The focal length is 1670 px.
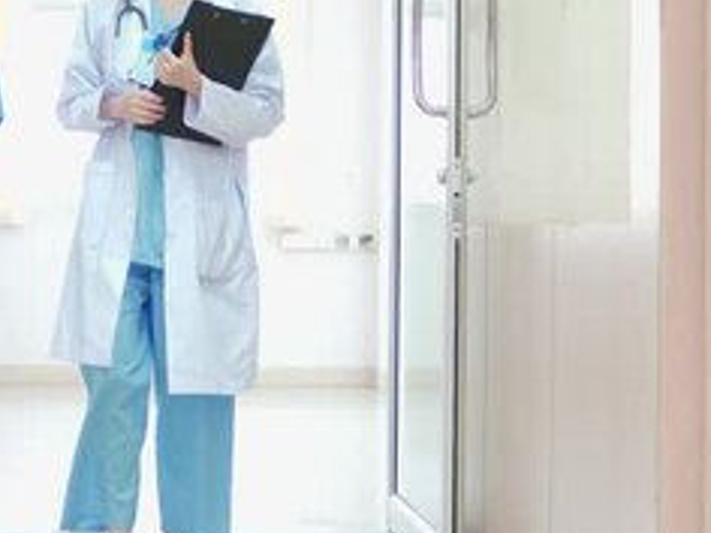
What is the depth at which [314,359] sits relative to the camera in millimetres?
7955

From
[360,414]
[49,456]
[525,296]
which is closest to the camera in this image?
[525,296]

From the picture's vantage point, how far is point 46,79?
25.7 ft

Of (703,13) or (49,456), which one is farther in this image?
(49,456)

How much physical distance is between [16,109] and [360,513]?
3.98 meters

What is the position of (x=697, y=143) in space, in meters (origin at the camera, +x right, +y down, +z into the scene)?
(0.43, -0.16, 2.14)

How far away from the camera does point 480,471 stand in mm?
3348

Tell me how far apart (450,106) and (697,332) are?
46.7 inches

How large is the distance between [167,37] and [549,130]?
2.86 feet

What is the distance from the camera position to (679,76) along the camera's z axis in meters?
2.14

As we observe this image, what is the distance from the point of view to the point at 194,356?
10.6 feet

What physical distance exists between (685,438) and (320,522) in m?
2.16

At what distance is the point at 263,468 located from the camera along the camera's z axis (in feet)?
17.1

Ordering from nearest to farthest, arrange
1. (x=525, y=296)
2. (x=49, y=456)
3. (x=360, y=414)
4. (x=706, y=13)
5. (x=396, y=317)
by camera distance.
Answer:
1. (x=706, y=13)
2. (x=525, y=296)
3. (x=396, y=317)
4. (x=49, y=456)
5. (x=360, y=414)

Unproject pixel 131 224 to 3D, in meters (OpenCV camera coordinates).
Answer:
(-0.44, -0.08, 3.25)

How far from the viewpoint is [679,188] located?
2.14 metres

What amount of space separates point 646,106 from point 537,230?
2.30 feet

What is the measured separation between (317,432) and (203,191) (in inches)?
120

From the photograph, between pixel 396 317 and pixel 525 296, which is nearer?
pixel 525 296

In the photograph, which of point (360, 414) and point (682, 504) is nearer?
point (682, 504)

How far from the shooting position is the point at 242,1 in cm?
337

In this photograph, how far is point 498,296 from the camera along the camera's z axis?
3.18 metres

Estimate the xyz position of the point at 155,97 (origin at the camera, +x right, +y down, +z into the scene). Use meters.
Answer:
(-0.39, -0.33, 3.20)
